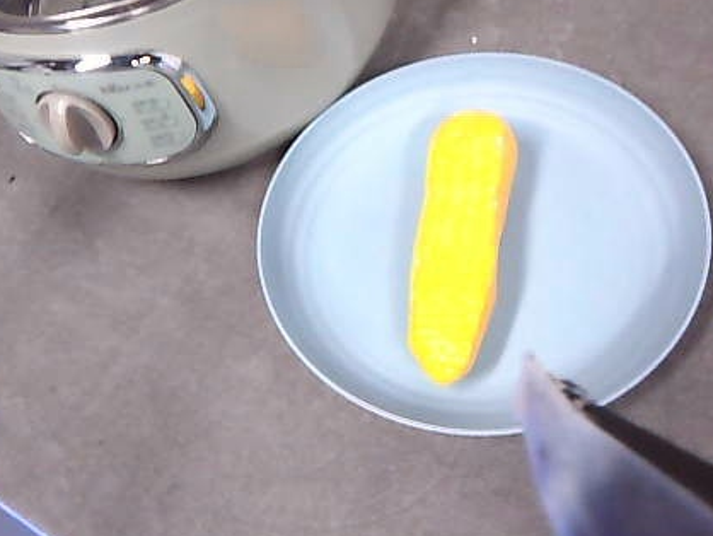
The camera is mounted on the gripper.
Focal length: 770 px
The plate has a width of 0.197 m.
